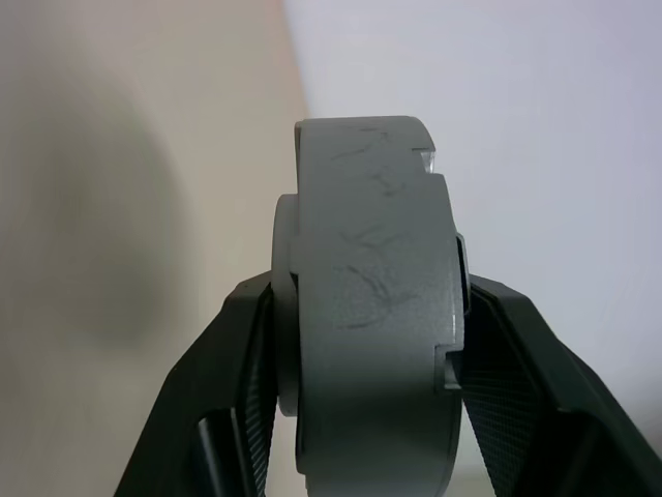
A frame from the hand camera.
<question>Using depth, how far is pixel (278, 384) from pixel (409, 402)?</question>
<answer>1 in.</answer>
<question>How far from the camera would you say pixel (333, 140) is?</question>
<answer>4 in.</answer>
<question>Is it more than 2 in from the camera to pixel (341, 245)?</question>
<answer>Yes.</answer>
<question>Checking: how far is pixel (409, 402) from my camera right now?</question>
<answer>3 in.</answer>
